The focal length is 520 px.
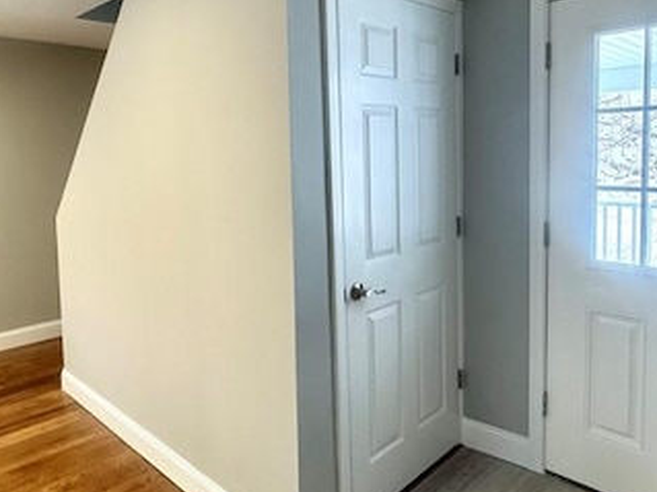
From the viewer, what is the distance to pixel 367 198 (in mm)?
1887

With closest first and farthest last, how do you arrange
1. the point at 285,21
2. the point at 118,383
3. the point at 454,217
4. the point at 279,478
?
1. the point at 285,21
2. the point at 279,478
3. the point at 454,217
4. the point at 118,383

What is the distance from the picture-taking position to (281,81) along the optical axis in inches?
63.6

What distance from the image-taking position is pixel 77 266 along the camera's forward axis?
3058 mm

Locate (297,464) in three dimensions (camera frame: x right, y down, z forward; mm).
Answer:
(-93, 699, 1799)

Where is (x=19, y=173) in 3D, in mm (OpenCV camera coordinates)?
(-2271, -561, 3946)

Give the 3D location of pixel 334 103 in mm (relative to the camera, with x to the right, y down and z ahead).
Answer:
(25, -484, 1707)

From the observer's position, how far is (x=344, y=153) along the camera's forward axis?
1.77m

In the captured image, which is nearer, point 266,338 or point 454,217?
point 266,338

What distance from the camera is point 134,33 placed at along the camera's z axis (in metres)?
2.29

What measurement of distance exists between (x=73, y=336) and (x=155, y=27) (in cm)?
192

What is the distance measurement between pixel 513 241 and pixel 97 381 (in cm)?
231

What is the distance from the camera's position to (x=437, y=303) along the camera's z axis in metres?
2.27

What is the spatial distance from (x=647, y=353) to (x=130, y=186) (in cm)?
226

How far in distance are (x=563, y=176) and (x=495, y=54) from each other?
588 millimetres

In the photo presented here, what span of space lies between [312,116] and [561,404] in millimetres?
1558

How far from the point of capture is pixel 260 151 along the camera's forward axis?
5.66ft

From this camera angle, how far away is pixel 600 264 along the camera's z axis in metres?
1.97

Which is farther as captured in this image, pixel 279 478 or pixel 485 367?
pixel 485 367

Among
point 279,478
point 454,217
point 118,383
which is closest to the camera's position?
point 279,478

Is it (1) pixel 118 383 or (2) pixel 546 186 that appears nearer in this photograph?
(2) pixel 546 186

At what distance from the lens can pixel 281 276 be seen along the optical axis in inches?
68.5

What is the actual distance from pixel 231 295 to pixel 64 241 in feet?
5.51
